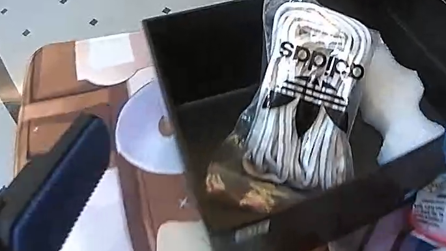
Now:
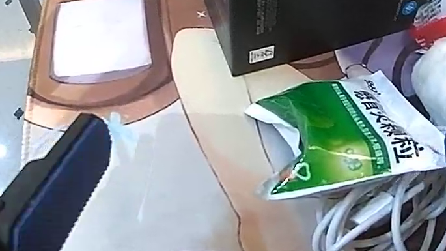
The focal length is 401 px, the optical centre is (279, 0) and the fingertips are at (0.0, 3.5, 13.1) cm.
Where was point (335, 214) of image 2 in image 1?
out of view
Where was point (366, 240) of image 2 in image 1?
out of view
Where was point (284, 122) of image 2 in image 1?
out of view
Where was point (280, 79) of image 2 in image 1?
out of view
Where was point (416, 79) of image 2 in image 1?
out of view
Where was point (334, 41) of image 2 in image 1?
[327, 236]
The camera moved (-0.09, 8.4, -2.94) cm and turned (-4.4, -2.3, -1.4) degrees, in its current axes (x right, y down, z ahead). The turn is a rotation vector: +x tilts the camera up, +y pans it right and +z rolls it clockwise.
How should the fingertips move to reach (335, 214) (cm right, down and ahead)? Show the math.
In image 1: out of view, so can't triangulate
Depth: about 11.6 cm
Right of the camera: about 1.8 cm
Down from the camera: about 6.9 cm
Offset = (right, down, depth) - fingertips = (1.8, 6.9, 11.6) - (0.0, 3.5, 13.1) = (1.8, 3.4, -1.5) cm
Between the fingers? no
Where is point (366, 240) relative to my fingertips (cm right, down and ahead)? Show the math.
In image 1: out of view, so can't triangulate
Depth: about 12.7 cm
Right of the camera: about 3.2 cm
Down from the camera: about 8.9 cm
Offset = (right, down, depth) - fingertips = (3.2, 8.9, 12.7) - (0.0, 3.5, 13.1) = (3.2, 5.4, -0.4) cm
Between the fingers? no
